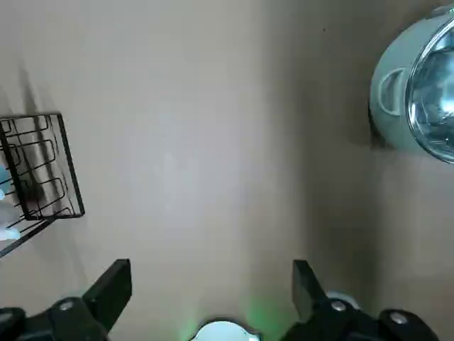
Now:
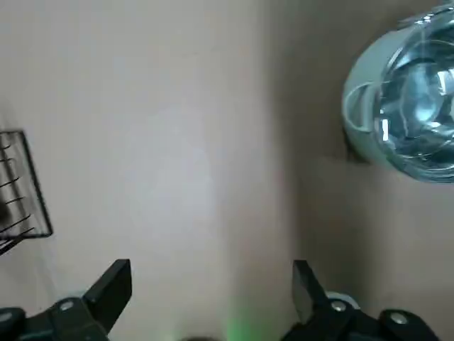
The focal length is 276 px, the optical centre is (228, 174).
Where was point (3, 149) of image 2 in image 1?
[40, 131]
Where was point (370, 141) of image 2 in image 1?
[399, 126]
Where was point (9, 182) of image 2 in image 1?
[45, 163]
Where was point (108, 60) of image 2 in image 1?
[145, 46]
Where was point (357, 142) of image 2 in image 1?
[383, 129]
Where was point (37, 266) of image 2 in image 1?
[67, 245]
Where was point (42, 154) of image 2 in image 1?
[77, 136]
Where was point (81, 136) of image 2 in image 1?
[115, 119]
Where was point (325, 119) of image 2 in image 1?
[352, 106]
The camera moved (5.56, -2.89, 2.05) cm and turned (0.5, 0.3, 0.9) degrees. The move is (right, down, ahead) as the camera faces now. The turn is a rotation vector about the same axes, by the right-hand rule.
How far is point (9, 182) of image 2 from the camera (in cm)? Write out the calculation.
Match in image 1: (45, 163)
Lens distortion: small
With the camera's turn undone = (45, 163) rotated by (-0.5, -0.3, -0.9) degrees = (43, 168)
Parallax in x = 43 - 9 = 34 px
Pixels from centre = 43 - 228 = -185 px
Depth = (focal length · move right - pixels from centre · move ahead) / parallax = (276 · 5.56 - (-185) · 2.05) / 34 = (1534.56 - (-379.25)) / 34 = 1913.81 / 34 = 56.3 cm
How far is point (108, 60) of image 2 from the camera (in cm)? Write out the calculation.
Match in image 1: (145, 46)
Lens distortion: small
With the camera's turn undone = (145, 46) rotated by (-0.5, -0.3, -0.9) degrees = (142, 50)
Parallax in x = 142 - 108 = 34 px
Pixels from centre = 142 - 228 = -86 px
Depth = (focal length · move right - pixels from centre · move ahead) / parallax = (276 · 5.56 - (-86) · 2.05) / 34 = (1534.56 - (-176.3)) / 34 = 1710.86 / 34 = 50.3 cm
